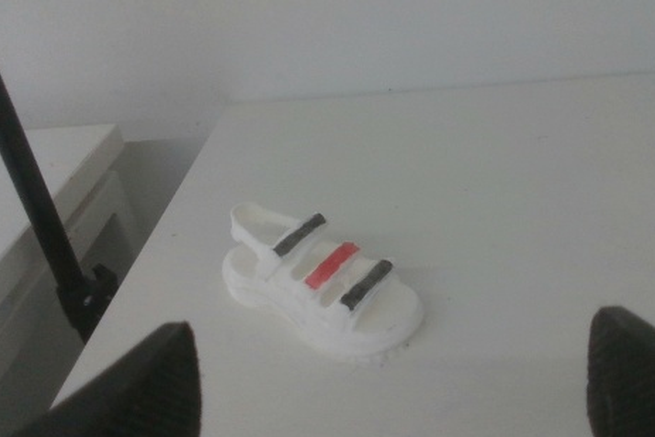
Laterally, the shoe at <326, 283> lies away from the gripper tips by 3.3cm left.
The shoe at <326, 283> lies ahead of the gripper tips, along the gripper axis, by 20.0cm.
